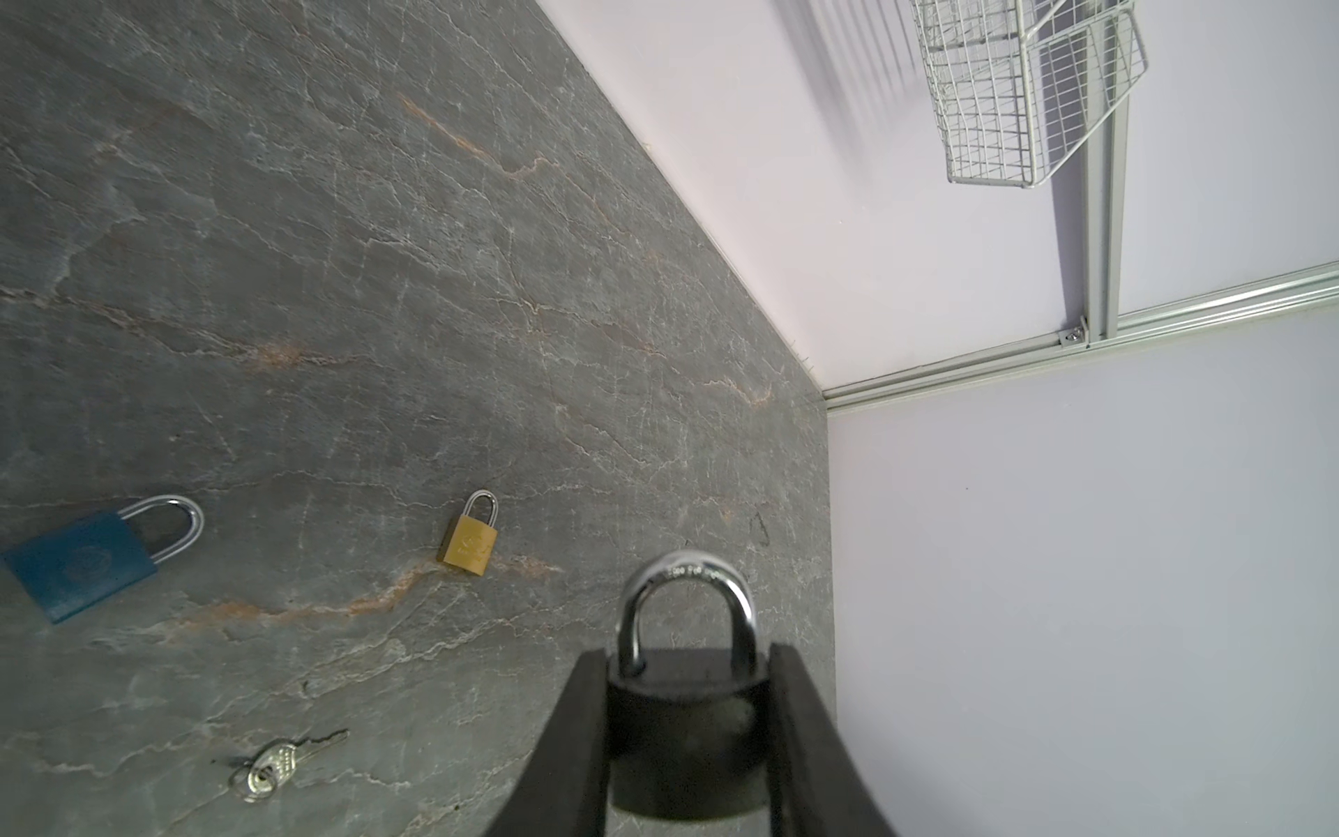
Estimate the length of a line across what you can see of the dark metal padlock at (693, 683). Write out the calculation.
Actual size: about 2.7 cm
Opposite edges: (608, 685), (765, 683)
Apparent size = sqrt((765 - 608)^2 + (685 - 683)^2) = 157 px
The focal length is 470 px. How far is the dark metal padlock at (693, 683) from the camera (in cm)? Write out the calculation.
Depth = focal length * actual size / apparent size = 470 * 2.7 / 157 = 8.1 cm
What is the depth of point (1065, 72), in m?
0.408
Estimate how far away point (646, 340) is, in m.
0.435
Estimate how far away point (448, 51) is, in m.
0.315
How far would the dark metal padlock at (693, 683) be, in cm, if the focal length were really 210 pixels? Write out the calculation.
Depth = focal length * actual size / apparent size = 210 * 2.7 / 157 = 3.6 cm
